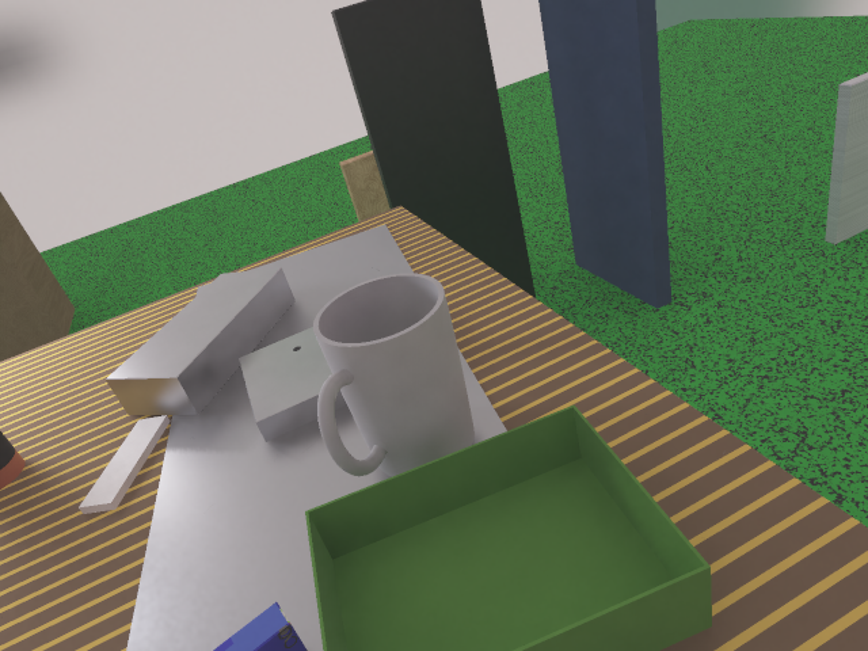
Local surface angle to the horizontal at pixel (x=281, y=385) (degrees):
0
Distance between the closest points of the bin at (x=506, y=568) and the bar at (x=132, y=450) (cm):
20.0
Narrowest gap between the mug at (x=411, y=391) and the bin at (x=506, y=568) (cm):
2.2
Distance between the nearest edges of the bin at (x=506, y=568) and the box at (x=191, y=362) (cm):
23.3
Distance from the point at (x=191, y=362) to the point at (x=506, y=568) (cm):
33.9
